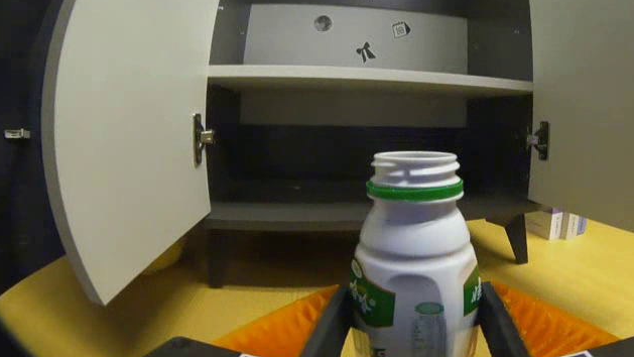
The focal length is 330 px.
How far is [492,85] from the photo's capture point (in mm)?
374

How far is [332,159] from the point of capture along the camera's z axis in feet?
2.128

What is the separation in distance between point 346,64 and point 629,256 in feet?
2.417

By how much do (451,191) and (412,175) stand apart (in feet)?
0.052

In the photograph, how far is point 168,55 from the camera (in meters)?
0.263

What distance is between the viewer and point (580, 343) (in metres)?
0.065

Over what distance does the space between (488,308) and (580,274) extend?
1.444 ft

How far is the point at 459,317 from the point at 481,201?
39.1 cm

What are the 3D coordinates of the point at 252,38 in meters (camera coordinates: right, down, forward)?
(-0.158, -0.328, 0.632)

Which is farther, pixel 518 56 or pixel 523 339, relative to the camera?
pixel 518 56

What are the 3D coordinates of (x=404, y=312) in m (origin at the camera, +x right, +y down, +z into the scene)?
(0.030, 0.060, 0.113)

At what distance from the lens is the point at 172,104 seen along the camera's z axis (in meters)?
0.291

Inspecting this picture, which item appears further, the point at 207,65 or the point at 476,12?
the point at 476,12

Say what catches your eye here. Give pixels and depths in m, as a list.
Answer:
- bottle [414,292]: 0.111 m
- cabinet [374,20]: 0.622 m
- table [626,272]: 0.329 m

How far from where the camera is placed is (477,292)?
0.117 meters

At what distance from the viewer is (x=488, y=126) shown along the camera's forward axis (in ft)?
1.759

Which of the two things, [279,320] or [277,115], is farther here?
[277,115]

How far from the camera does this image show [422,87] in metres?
0.426
